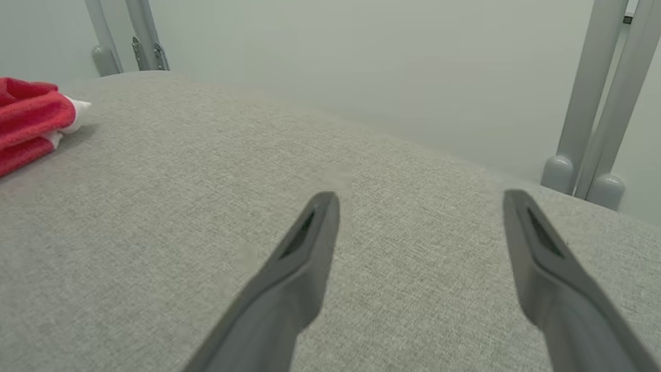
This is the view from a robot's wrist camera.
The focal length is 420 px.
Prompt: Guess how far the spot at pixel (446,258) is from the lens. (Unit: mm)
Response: Approximately 220 mm.

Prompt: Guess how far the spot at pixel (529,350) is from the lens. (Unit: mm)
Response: Approximately 169 mm.

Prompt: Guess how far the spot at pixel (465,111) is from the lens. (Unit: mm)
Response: Approximately 616 mm.

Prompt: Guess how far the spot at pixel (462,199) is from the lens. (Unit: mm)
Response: Approximately 269 mm.

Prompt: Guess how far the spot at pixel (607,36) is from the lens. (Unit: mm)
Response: Approximately 437 mm.

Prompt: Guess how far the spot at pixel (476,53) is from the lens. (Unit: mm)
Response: Approximately 561 mm.

